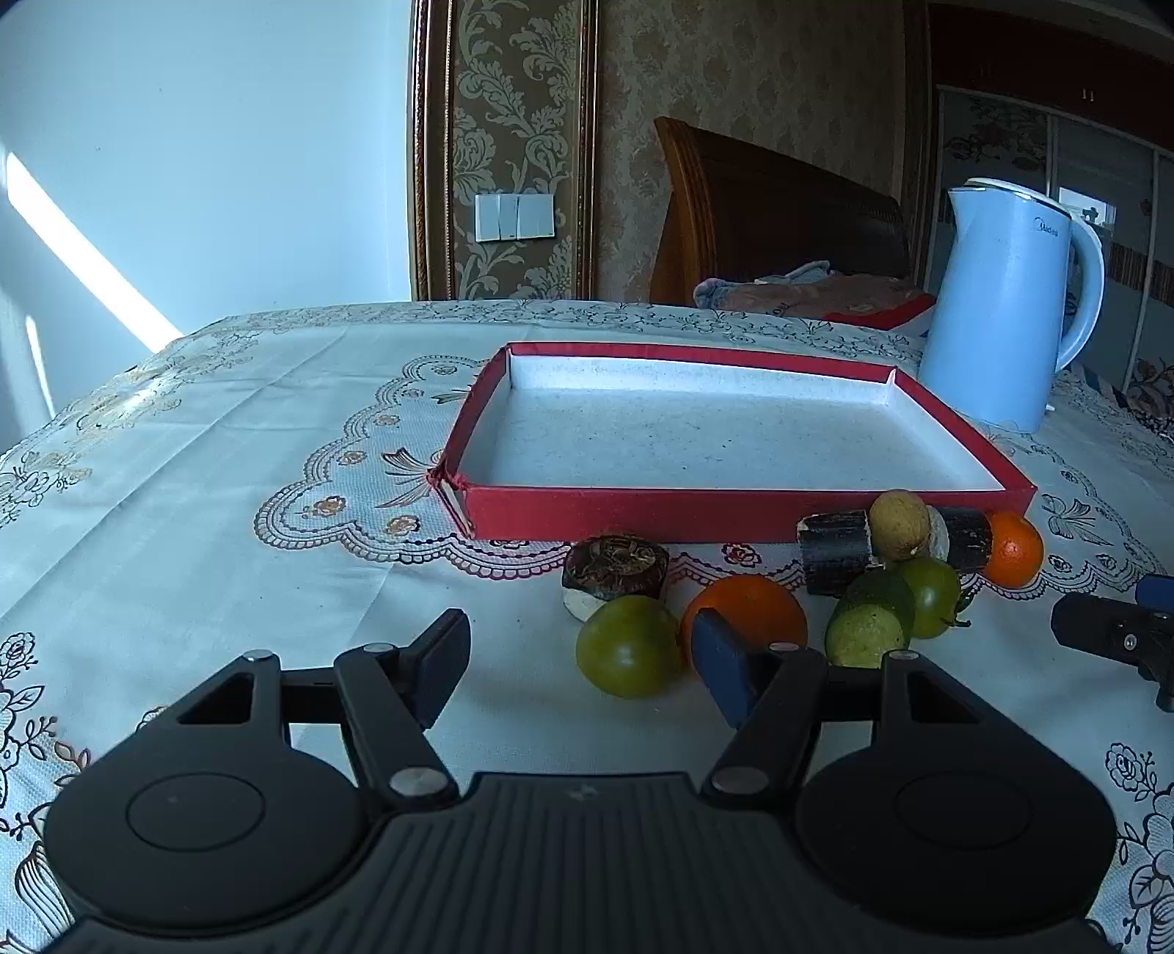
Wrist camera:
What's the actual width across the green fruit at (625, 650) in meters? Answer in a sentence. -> It measures about 0.032 metres.
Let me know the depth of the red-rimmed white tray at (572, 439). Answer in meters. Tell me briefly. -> 0.335 metres from the camera.
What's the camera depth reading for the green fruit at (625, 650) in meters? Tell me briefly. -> Approximately 0.164 metres.
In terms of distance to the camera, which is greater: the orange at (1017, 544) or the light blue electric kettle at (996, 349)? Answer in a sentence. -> The light blue electric kettle is the more distant one.
